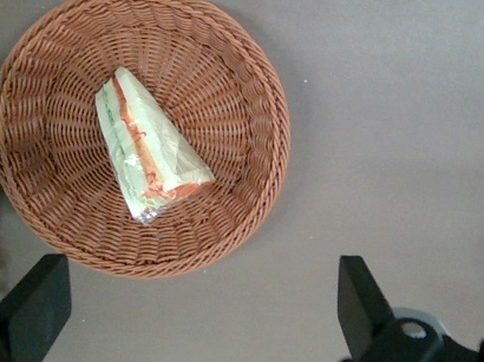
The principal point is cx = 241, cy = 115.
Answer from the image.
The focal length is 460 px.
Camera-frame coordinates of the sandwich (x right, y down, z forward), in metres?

[-0.082, 0.029, 0.399]

